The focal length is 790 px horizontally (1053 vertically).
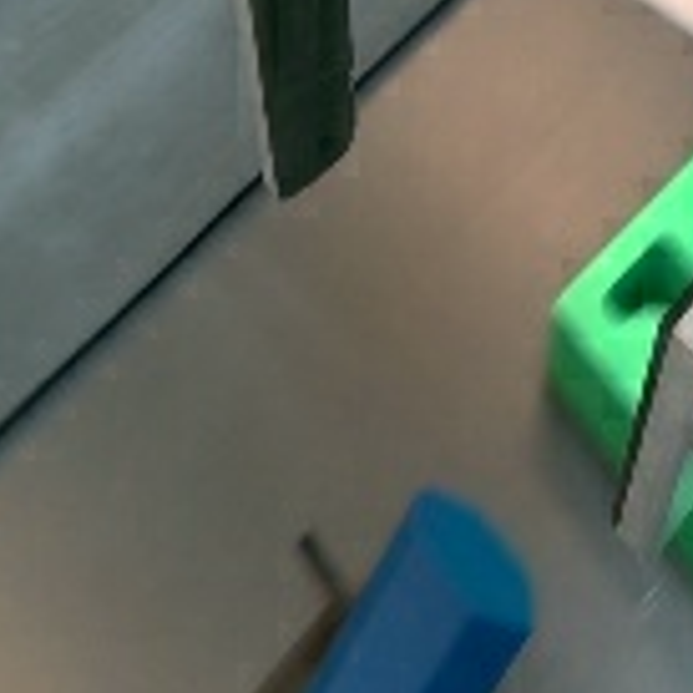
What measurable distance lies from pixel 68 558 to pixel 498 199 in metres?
0.259

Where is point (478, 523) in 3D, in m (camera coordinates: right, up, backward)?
(0.045, -0.045, -0.263)

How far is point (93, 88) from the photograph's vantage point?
0.420 m

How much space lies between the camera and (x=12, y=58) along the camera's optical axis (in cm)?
40.9

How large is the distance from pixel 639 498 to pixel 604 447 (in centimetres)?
25.5

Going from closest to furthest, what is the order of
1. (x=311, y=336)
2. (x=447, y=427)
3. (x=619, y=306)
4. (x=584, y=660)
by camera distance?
(x=584, y=660) → (x=619, y=306) → (x=447, y=427) → (x=311, y=336)

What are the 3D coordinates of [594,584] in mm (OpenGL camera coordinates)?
(113, -81, -346)

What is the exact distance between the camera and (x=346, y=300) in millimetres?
421

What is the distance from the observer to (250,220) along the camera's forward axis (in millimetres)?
448

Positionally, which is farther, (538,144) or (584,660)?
(538,144)

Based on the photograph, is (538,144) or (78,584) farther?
(538,144)

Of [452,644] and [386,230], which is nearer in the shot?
[452,644]

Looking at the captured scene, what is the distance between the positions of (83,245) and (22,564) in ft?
0.406

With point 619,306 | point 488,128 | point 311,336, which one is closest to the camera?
point 619,306

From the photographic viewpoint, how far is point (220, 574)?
1.238 ft

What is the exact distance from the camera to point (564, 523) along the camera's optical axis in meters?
0.359

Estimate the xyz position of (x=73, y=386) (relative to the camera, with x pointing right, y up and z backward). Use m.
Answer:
(-0.141, -0.017, -0.427)

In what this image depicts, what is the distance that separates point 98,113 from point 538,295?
0.233 meters

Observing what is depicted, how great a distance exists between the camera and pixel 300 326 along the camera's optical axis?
0.419m

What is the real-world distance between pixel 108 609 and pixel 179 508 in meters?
0.048

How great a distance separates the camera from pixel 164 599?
37.7 centimetres

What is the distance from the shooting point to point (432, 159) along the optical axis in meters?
0.444

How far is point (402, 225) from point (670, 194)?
140 mm
